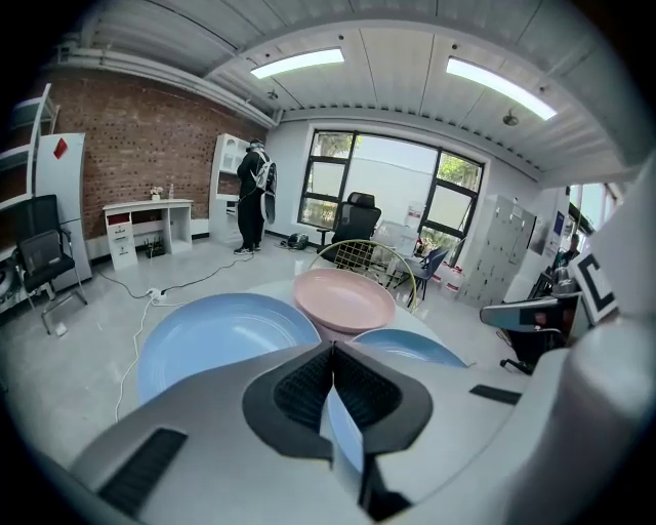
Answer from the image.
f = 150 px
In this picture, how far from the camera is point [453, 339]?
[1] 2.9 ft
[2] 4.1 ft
2
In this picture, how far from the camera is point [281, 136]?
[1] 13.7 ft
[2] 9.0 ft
2
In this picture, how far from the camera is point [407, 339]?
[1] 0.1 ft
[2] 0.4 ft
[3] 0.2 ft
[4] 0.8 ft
4
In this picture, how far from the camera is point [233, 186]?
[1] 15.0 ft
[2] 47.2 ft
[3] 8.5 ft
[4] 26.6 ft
3
